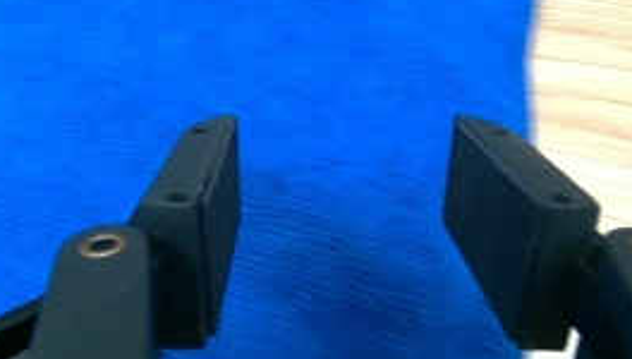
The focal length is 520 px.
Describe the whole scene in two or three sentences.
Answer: A gripper's two dark fingers are held open above a bright blue cloth that fills most of the view. A pale surface with a wood-like grain shows along the right side. Nothing is held between the fingers.
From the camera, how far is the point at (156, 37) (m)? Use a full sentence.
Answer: In this image, the depth of the point at (156, 37) is roughly 0.183 m.
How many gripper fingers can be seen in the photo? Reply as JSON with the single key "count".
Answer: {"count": 2}
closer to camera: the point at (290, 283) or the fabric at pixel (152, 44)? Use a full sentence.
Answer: In this photo, of the point at (290, 283) and the fabric at pixel (152, 44), the one closer to the camera is the point at (290, 283).
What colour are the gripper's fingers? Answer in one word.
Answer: Black
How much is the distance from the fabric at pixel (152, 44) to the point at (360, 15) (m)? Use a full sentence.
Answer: In the real scene, the fabric at pixel (152, 44) and the point at (360, 15) are separated by 0.076 m, point to point.
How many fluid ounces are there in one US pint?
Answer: 16 fluid ounces
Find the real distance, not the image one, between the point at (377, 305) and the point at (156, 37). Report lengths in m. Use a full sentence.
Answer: The real-world distance between the point at (377, 305) and the point at (156, 37) is approximately 0.120 m.
